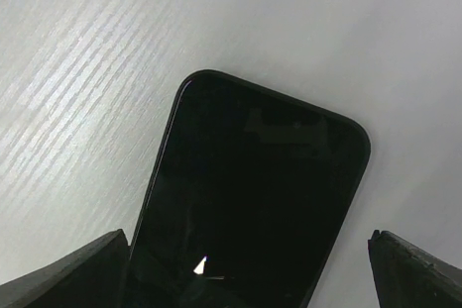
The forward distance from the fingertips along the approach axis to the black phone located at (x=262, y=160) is 2.4 cm.
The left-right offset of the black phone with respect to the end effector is 0.5 cm to the right.
